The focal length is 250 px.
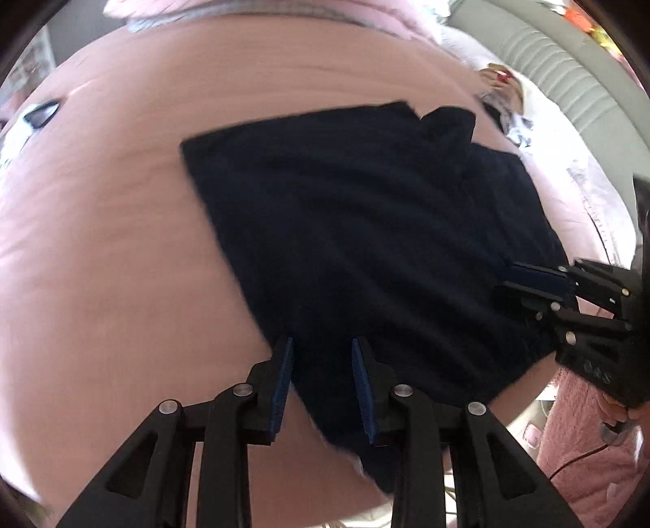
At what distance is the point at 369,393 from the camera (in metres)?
0.08

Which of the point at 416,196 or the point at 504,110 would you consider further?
the point at 504,110

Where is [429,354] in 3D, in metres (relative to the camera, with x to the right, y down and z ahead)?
(0.065, 0.046, 0.136)

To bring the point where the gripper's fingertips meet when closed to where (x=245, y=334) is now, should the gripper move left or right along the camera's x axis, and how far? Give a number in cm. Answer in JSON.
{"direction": "left", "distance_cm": 3.9}

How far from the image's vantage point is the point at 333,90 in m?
0.23

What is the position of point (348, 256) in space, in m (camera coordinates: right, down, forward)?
(0.016, -0.012, 0.146)

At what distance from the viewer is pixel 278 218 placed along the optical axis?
0.479 ft

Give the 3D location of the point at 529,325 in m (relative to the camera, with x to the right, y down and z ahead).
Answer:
(0.176, 0.041, 0.157)

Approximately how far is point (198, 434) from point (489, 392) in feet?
0.58

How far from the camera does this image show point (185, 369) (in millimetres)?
113

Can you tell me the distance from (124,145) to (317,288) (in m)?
0.23

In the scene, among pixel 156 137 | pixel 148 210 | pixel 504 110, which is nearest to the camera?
pixel 148 210

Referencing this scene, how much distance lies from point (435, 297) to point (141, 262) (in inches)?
7.28

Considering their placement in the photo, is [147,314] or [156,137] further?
[156,137]

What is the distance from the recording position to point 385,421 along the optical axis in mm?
66

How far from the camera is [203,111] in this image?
18.6 cm

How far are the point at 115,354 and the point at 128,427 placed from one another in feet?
0.14

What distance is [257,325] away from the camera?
128mm

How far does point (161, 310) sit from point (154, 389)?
4.5cm

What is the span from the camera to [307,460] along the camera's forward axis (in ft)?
0.34

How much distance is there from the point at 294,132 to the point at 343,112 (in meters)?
0.07

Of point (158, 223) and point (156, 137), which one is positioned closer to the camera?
point (158, 223)

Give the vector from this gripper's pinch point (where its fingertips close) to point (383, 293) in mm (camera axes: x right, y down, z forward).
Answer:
(37, -25, 12)

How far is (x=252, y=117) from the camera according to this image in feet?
0.62

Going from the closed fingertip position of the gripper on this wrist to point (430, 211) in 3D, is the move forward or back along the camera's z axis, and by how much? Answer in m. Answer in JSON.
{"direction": "forward", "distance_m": 0.041}

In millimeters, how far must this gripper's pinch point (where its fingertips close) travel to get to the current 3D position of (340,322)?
15

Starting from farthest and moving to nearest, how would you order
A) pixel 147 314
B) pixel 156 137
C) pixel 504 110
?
pixel 504 110, pixel 156 137, pixel 147 314
